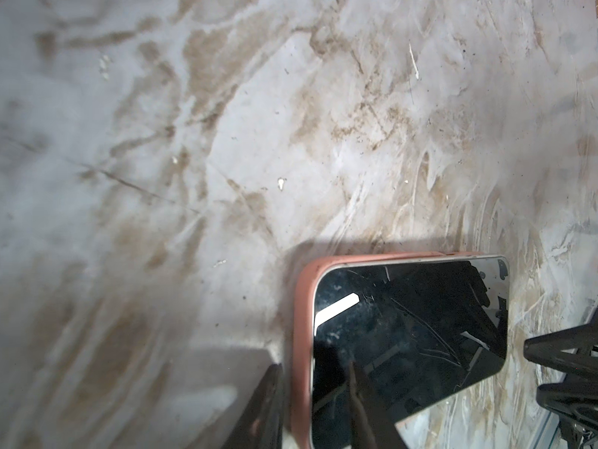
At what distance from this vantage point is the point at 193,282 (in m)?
0.084

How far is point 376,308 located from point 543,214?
10.10 inches

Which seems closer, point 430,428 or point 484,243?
point 430,428

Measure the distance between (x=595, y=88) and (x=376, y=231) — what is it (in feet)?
1.620

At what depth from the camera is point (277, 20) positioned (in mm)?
103

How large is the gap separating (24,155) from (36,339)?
43mm

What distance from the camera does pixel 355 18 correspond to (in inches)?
4.83

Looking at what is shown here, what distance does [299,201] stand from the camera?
0.341ft

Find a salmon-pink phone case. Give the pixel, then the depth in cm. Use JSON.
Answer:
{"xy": [302, 311], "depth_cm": 9.2}

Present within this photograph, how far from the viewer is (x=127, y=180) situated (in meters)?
0.077

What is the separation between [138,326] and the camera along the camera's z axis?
76 millimetres

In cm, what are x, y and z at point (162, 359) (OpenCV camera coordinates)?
(-4.2, 3.9, 7.9)

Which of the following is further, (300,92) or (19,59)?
(300,92)

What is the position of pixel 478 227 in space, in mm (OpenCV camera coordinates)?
(130, 2, 174)

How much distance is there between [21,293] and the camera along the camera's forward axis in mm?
66

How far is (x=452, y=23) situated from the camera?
16.5cm

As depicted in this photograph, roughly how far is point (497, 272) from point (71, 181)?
200mm

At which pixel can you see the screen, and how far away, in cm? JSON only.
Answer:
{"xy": [407, 330], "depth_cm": 11.2}

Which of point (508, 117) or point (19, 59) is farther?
point (508, 117)
